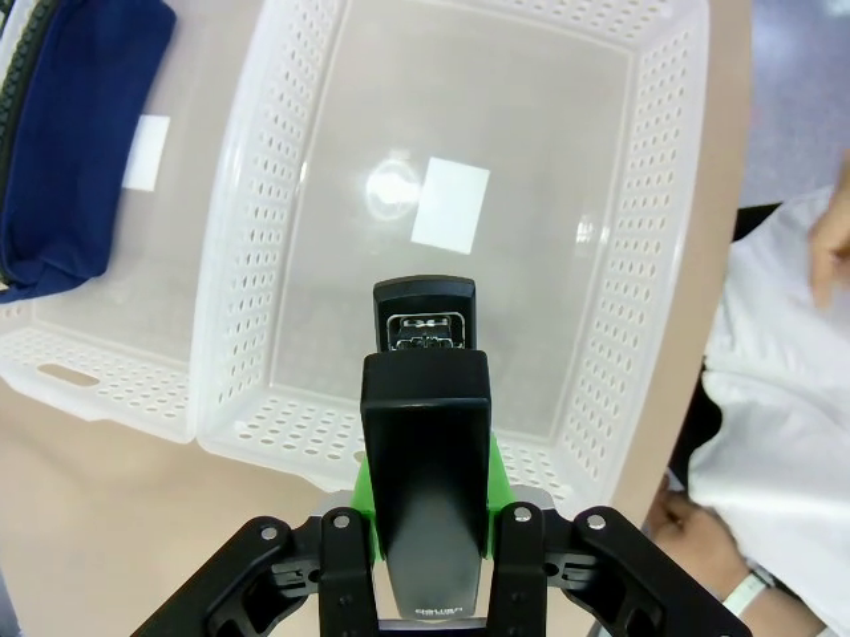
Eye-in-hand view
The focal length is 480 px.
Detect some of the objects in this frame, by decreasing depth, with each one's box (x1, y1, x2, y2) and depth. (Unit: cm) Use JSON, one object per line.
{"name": "white wristband", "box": [724, 573, 768, 617], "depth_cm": 29.8}
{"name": "white plastic basket", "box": [0, 0, 260, 442], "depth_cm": 28.7}
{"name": "white paper piece", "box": [410, 158, 490, 255], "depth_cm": 27.1}
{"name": "white paper piece", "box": [122, 115, 170, 192], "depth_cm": 26.9}
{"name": "white plastic basket", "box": [190, 0, 709, 514], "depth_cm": 26.1}
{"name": "blue pencil case", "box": [0, 0, 177, 304], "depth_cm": 20.7}

